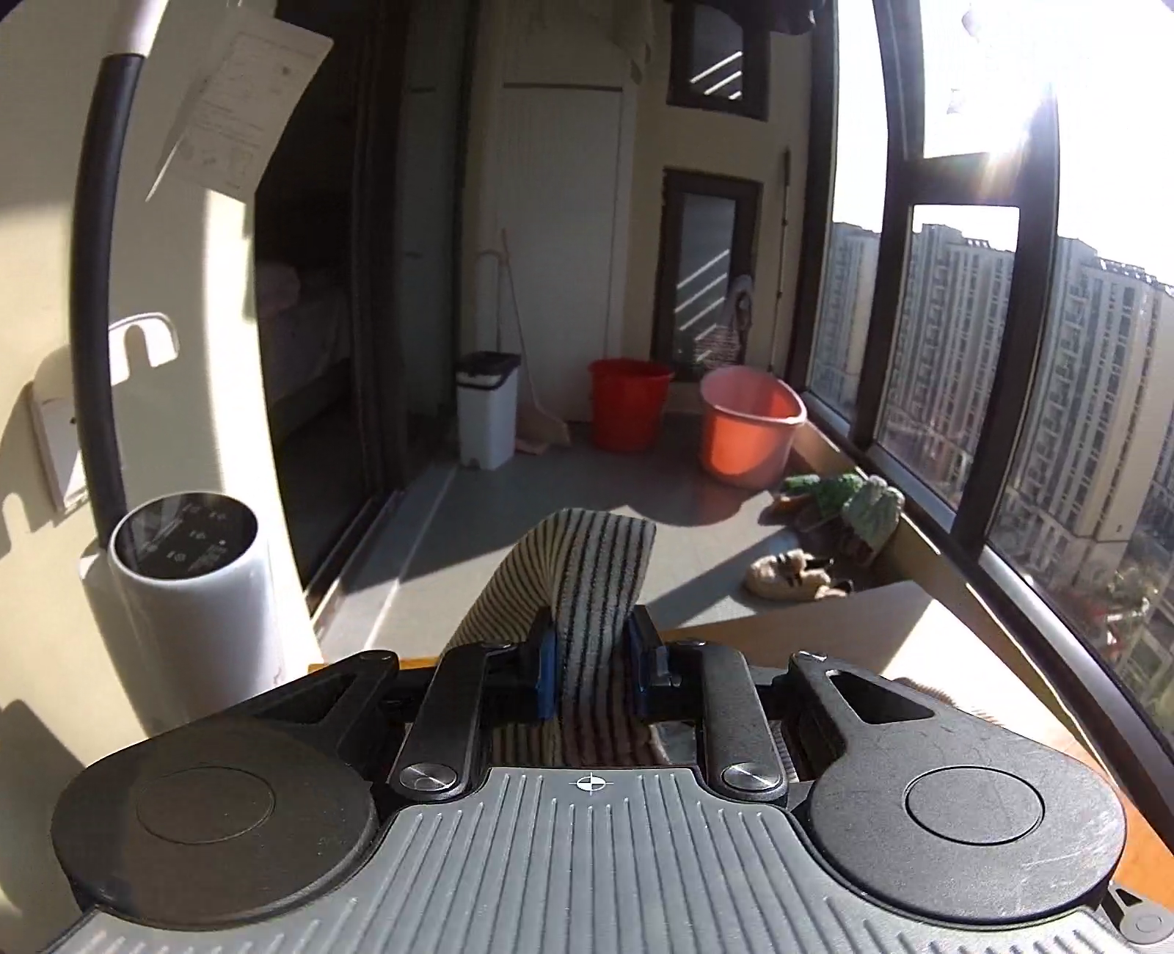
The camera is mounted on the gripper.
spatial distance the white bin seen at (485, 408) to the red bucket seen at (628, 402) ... 0.57 metres
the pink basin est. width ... 0.35 metres
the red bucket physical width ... 0.29 metres
